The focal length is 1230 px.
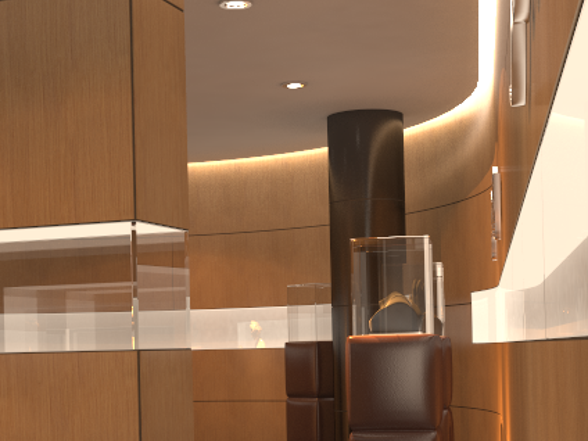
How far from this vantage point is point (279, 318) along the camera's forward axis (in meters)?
11.9

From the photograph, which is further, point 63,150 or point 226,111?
point 226,111

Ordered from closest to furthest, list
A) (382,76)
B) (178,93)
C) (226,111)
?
1. (178,93)
2. (382,76)
3. (226,111)

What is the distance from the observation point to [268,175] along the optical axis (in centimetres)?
1212

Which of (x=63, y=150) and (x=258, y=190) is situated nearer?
(x=63, y=150)

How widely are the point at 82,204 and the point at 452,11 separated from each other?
374 cm

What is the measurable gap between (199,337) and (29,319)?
8.38 meters

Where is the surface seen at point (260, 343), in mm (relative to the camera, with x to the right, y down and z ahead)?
(-334, 1205, 12021)

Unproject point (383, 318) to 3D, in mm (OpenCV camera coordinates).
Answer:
(457, 502, 6308)

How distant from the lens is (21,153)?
3.97 m

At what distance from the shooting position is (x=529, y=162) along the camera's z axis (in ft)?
10.1

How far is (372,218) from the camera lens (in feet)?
32.0

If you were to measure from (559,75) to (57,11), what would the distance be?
7.78 ft

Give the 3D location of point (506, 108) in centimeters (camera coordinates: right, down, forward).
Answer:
(87, -45, 514)

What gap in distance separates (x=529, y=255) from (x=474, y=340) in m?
6.50

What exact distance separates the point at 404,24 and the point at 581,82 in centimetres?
585

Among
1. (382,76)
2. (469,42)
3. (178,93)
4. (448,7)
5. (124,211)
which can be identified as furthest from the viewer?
(382,76)

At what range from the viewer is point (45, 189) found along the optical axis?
3.93 metres

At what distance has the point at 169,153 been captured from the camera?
4.08 metres

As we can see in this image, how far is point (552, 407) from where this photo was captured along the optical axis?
2.25 metres

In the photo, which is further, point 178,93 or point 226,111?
point 226,111

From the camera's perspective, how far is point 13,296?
3.95m

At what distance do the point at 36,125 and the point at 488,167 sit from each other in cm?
577
